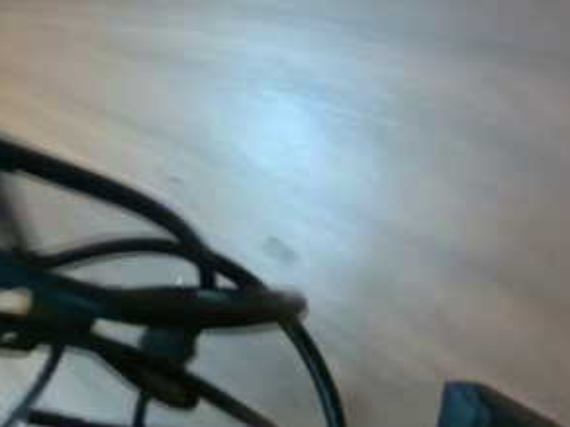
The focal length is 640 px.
Who is nearer to the camera, the point at (465,251) or the point at (71,159)?
The point at (465,251), by the look of it.
Say the depth of the point at (494,77). (in mm) A rough figure will do.
Its depth is about 335 mm.
distance from camera to the point at (333,343)? (in mm) A rough figure will do.
Close to 341 mm.
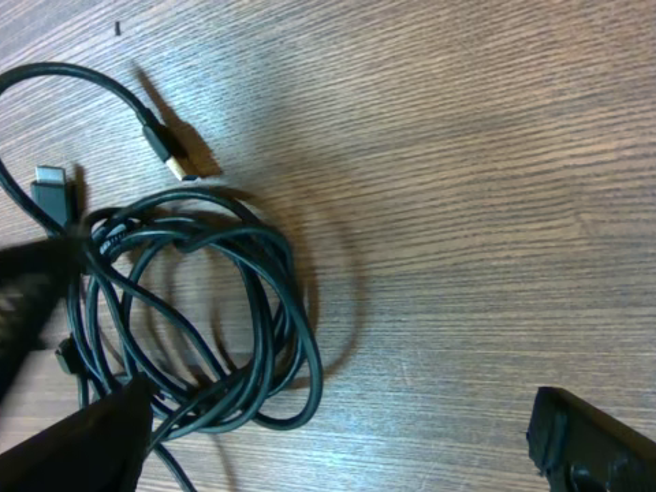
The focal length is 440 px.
Who is nearer to the camera, the point at (438,209) or the point at (365,440)?
The point at (438,209), by the look of it.
Say the depth of the point at (551,395). (in mm) A rough figure will do.
Its depth is about 88 mm.
distance from camera to the point at (479,260)? (in mm) A rough figure will do.
Close to 175 mm.
